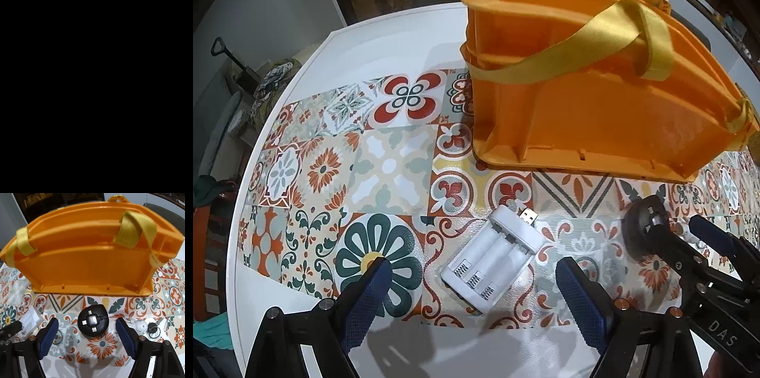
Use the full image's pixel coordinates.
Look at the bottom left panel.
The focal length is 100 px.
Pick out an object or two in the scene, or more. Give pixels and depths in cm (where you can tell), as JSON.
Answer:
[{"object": "yellow strap", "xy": [131, 229], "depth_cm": 6.7}, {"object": "orange plastic bin", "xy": [85, 257], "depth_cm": 11.8}, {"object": "black round cable reel", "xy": [93, 324]}, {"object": "black key ring", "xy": [153, 327]}, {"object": "small white figurine", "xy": [141, 325], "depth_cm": 13.0}]

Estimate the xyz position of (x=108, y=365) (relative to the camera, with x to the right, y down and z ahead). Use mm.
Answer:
(31, 137, 121)

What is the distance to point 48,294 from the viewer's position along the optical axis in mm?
215

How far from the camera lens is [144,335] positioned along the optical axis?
0.462 ft

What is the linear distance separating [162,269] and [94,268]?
8.26 inches

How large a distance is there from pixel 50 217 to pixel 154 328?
363mm

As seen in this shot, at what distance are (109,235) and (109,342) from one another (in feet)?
0.53

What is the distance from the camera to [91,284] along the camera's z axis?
7.47 inches

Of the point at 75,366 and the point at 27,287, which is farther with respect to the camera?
the point at 27,287

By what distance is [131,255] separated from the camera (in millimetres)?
104

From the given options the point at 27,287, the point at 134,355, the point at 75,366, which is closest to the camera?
the point at 134,355

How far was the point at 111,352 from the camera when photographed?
5.29 inches

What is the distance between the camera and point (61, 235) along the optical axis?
8.7 centimetres

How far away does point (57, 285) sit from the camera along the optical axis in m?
0.20

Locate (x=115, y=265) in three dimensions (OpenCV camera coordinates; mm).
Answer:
(32, -28, 129)

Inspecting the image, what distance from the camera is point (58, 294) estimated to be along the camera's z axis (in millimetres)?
210

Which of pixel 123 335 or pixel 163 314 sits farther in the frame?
pixel 163 314

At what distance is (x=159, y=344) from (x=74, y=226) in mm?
139
